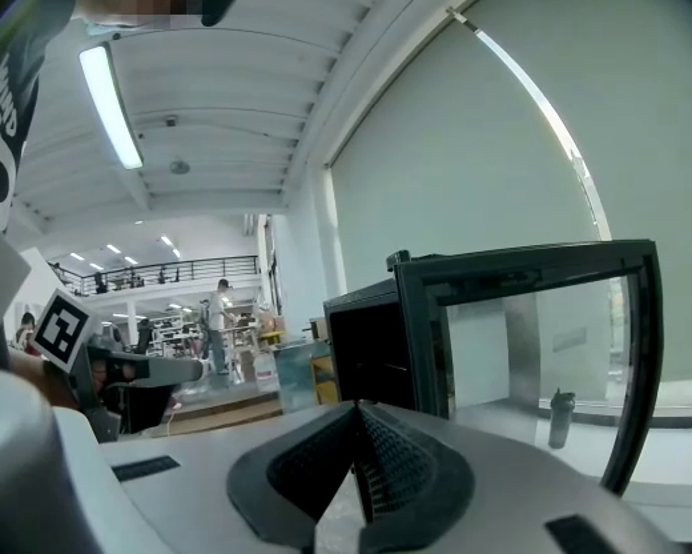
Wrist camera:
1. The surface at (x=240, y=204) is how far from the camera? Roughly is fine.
2.8 m.
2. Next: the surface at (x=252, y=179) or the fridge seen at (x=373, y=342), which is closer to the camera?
The fridge seen at (x=373, y=342).
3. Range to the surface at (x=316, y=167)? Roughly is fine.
2.2 m.
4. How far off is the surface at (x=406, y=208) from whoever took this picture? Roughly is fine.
1.3 m.
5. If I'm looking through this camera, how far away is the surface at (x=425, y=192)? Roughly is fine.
1.1 m.
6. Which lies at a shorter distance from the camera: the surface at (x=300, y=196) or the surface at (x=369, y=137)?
The surface at (x=369, y=137).
